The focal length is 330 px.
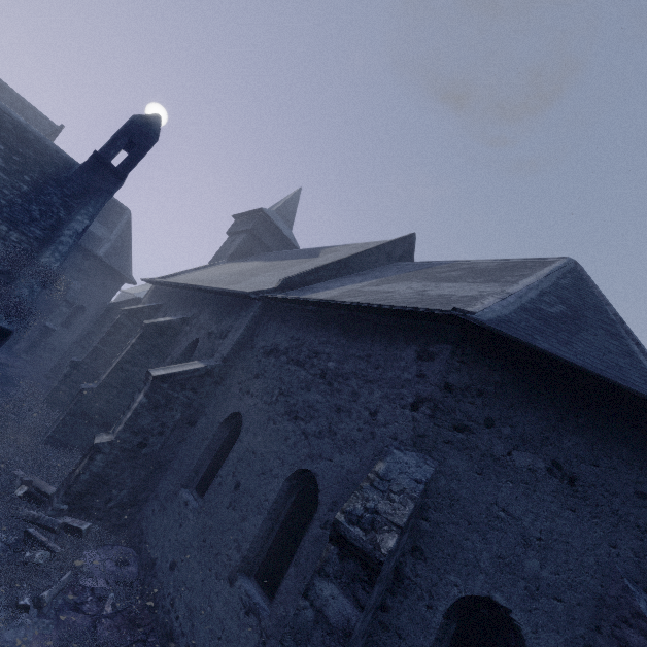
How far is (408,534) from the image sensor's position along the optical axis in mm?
4306

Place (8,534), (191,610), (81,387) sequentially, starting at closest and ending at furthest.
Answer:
1. (191,610)
2. (8,534)
3. (81,387)

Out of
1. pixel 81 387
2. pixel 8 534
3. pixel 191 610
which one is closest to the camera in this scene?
pixel 191 610

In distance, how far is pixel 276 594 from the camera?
5.05 metres

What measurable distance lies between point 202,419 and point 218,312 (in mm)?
3819

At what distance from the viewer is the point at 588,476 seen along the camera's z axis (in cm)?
457

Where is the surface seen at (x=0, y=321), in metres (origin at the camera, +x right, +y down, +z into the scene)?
(-7.70, -0.04, 7.87)

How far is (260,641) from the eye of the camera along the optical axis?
15.1 feet

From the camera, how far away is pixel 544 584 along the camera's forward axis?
4188 millimetres

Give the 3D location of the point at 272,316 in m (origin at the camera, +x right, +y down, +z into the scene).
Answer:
(-1.46, -0.19, 9.48)

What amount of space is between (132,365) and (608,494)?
1283 centimetres

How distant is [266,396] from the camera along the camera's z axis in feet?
25.0

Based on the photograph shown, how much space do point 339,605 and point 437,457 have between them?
2246 mm

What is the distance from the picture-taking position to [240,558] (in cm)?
557

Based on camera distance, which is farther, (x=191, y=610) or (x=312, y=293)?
(x=312, y=293)

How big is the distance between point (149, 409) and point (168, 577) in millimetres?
3557

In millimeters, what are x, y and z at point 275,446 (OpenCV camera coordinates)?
(-948, 2446, 6532)

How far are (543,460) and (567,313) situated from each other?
305 cm

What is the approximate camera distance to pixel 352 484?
506cm

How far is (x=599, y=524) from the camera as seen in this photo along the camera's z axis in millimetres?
4372

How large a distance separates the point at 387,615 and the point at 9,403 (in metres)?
13.3

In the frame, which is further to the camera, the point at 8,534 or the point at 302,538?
the point at 8,534

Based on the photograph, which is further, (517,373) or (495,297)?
(495,297)
